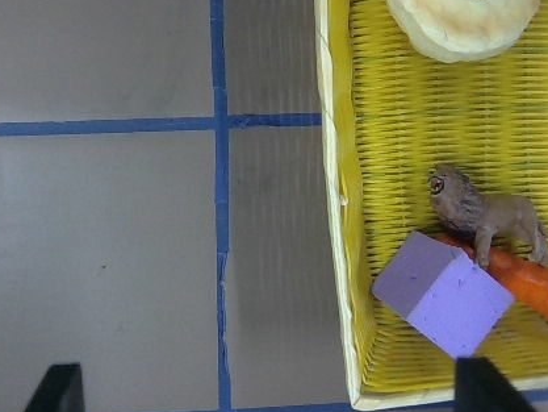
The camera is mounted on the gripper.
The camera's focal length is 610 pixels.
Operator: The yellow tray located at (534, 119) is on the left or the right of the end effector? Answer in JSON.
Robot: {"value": "right"}
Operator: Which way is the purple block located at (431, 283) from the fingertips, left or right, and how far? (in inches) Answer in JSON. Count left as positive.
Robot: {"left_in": -5.0}
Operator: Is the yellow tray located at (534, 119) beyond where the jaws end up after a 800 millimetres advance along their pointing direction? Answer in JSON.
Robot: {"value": false}
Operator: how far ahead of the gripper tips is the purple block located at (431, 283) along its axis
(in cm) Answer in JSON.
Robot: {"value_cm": 24.5}
